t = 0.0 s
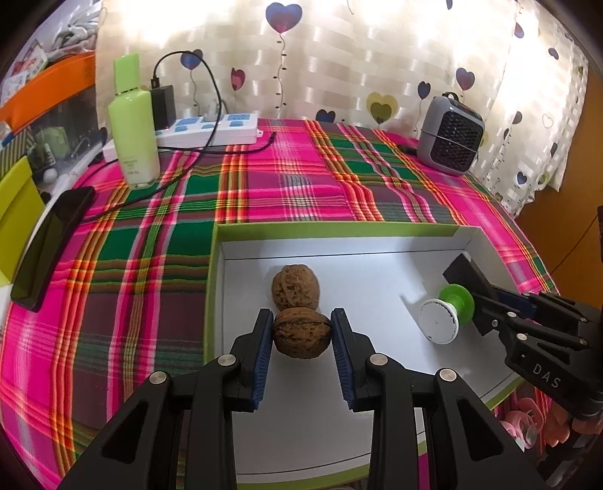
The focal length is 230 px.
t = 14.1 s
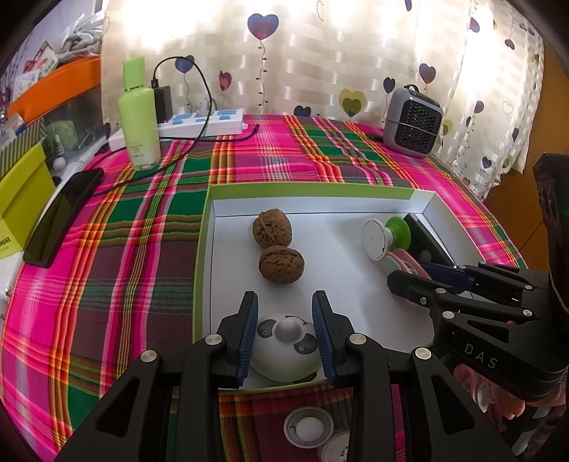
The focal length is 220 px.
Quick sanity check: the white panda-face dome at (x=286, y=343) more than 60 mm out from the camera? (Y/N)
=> Y
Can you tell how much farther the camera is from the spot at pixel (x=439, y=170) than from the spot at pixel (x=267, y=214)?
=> Roughly 193 mm
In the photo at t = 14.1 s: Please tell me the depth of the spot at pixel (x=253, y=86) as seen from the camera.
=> Roughly 378 mm
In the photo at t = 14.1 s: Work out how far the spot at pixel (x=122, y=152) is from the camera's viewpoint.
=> Roughly 274 mm
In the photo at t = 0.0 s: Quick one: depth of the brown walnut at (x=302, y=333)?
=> Roughly 103 mm
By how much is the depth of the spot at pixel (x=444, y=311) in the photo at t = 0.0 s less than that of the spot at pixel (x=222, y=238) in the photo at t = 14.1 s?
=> 48 mm
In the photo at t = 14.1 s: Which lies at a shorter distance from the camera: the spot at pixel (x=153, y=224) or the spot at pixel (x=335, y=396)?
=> The spot at pixel (x=335, y=396)
